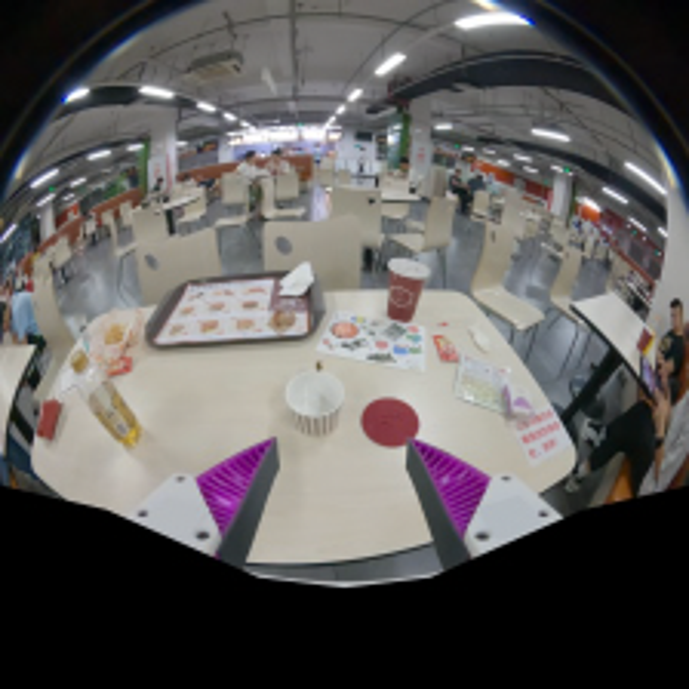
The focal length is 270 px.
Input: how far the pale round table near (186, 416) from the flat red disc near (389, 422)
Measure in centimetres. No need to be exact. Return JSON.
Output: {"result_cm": 33}
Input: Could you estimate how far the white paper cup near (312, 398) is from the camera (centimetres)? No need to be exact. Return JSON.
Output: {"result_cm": 41}
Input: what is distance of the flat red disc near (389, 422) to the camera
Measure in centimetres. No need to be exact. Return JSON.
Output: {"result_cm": 39}
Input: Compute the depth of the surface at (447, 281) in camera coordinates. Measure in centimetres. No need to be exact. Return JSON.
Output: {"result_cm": 256}
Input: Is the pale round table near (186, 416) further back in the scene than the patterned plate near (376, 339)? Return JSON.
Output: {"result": false}
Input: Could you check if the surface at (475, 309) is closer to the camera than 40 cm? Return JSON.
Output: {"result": false}
